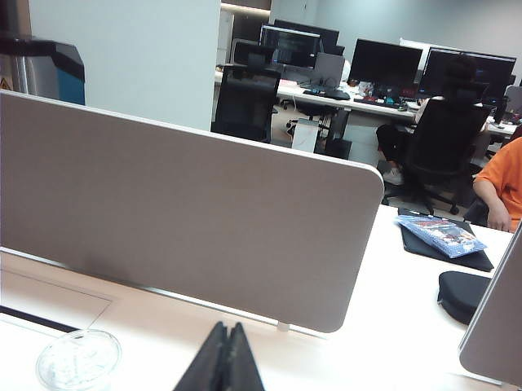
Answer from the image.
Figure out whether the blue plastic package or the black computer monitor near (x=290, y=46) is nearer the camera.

I'd say the blue plastic package.

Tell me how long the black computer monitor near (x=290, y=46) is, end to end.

It comes to about 576 mm.

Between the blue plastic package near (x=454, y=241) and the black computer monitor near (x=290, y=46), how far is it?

I'd say 3063 mm.

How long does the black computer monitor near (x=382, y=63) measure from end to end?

606 mm end to end.

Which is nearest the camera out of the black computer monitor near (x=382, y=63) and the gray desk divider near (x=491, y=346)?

I'd say the gray desk divider.

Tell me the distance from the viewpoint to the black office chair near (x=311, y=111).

Close to 3825 mm.

